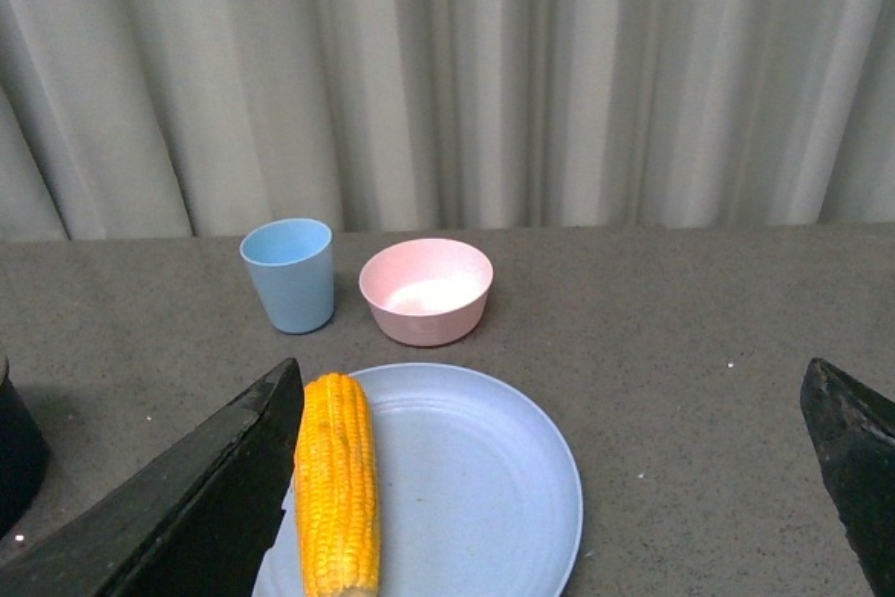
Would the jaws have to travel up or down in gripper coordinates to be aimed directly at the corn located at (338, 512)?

Down.

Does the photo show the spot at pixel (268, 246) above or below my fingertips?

Above.

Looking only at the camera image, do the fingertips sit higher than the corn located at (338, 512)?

Yes.

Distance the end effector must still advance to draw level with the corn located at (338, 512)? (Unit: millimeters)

~138 millimeters.

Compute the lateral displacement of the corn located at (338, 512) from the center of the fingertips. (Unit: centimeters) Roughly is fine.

Left 9 centimeters.

